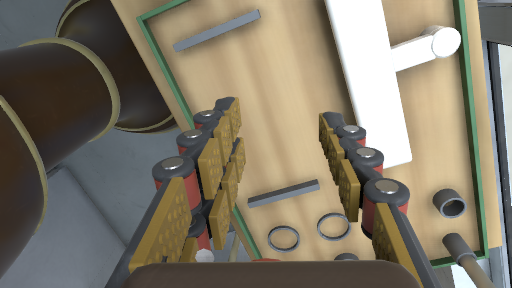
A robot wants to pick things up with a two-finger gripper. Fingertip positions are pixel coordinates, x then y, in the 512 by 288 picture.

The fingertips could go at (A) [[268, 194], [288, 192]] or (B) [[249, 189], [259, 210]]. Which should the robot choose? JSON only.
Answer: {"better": "B", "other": "too_narrow"}

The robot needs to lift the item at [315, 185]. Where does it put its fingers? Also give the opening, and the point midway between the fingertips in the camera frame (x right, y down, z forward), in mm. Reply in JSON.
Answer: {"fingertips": [[278, 181], [287, 202]], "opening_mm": 31, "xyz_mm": [33, 59, 374]}

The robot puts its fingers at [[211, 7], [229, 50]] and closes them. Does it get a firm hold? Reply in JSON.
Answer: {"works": true}

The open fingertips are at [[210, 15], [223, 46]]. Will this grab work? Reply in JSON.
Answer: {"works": true}

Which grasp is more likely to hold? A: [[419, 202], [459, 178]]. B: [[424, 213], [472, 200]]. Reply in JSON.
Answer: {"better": "B", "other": "slips"}

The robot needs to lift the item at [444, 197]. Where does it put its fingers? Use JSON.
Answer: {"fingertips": [[427, 211], [467, 188]]}

